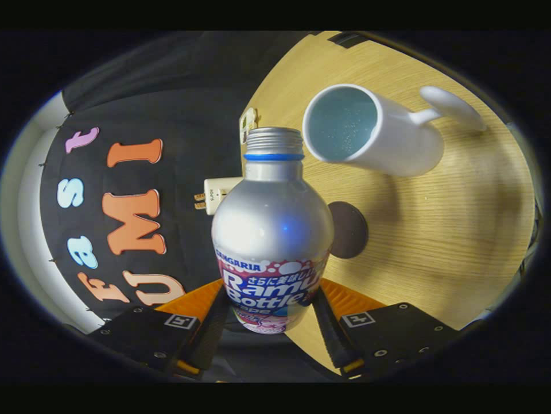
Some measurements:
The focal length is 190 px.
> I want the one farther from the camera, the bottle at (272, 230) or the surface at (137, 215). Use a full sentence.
Looking at the bottle at (272, 230) and the surface at (137, 215), the one further back is the surface at (137, 215).
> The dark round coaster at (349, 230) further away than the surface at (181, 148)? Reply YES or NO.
NO.
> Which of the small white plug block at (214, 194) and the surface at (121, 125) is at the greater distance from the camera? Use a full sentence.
Between the small white plug block at (214, 194) and the surface at (121, 125), the object deeper in the scene is the surface at (121, 125).
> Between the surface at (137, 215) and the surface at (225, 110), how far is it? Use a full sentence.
A string stretched from the surface at (225, 110) to the surface at (137, 215) would measure 54.9 centimeters.
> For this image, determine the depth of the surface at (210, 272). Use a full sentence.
From the lens, the surface at (210, 272) is about 66.7 centimeters away.
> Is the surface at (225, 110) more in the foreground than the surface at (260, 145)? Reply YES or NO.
NO.
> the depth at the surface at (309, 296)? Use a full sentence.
Seen from the camera, the surface at (309, 296) lies at a depth of 10.6 centimeters.
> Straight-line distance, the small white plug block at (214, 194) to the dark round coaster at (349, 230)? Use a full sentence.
From the small white plug block at (214, 194) to the dark round coaster at (349, 230) it is 29.1 centimeters.
